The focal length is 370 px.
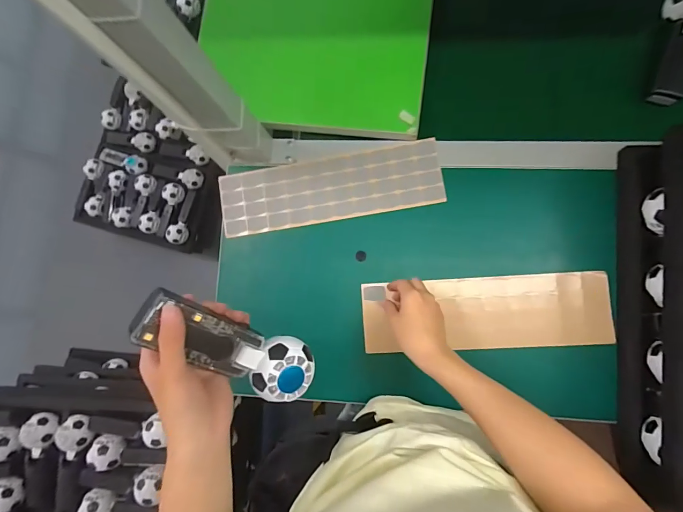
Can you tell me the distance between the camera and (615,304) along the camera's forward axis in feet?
1.632

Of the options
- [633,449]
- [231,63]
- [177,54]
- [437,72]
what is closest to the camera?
[177,54]

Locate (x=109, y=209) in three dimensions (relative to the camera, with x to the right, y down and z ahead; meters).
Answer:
(-0.728, -0.146, 1.218)

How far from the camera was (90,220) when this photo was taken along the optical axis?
1.259 m

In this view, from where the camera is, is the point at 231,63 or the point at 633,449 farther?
the point at 231,63

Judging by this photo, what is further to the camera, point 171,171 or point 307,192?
point 171,171

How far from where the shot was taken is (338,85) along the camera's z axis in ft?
2.406

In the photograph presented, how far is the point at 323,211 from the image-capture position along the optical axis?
1.852 feet

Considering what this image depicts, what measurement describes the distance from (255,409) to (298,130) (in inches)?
31.28

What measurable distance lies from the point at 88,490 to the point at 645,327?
0.987 meters

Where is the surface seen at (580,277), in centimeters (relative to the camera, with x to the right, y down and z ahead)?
(33.3, 3.0, 50.3)

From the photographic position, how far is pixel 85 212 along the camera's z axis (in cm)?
124.8

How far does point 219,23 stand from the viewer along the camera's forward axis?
1.996 ft

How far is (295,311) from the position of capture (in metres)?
0.554

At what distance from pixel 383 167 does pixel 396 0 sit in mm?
367

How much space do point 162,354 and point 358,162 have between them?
14.91 inches

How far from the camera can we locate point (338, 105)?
0.745 meters

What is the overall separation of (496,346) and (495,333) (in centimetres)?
1.8

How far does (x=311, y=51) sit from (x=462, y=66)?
0.954 ft

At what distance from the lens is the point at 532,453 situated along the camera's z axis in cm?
32.9

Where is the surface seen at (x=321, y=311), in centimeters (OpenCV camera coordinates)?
(-2.8, 8.2, 55.5)

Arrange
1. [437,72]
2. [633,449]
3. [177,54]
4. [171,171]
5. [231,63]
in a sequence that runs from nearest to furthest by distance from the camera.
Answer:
1. [177,54]
2. [633,449]
3. [231,63]
4. [437,72]
5. [171,171]
